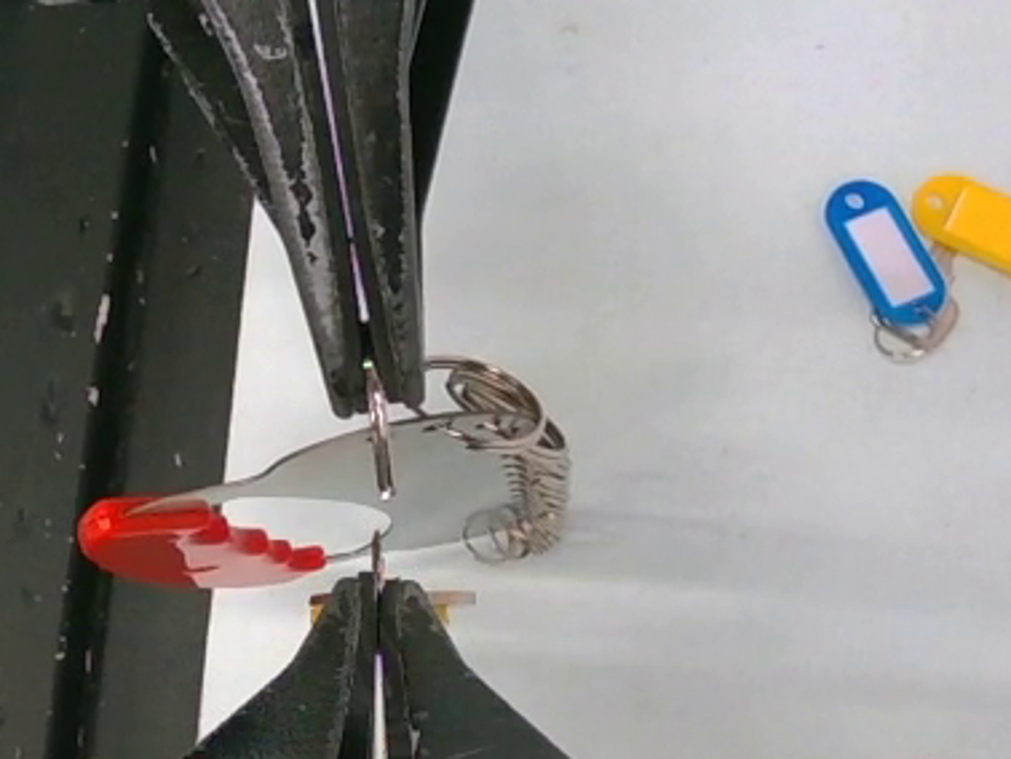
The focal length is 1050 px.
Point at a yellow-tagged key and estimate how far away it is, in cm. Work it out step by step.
Position in the image: (961, 215)
Edge pixels: (977, 261), (1006, 195)
Span in the image = √((1006 − 977)² + (261 − 195)²) = 72 px
Real span ≈ 2.3 cm
Depth = focal length × real span ÷ span in the image = 1050 × 2.3 ÷ 72 = 33.5 cm
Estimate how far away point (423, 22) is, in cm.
12.3
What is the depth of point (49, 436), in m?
0.317
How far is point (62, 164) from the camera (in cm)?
33.1
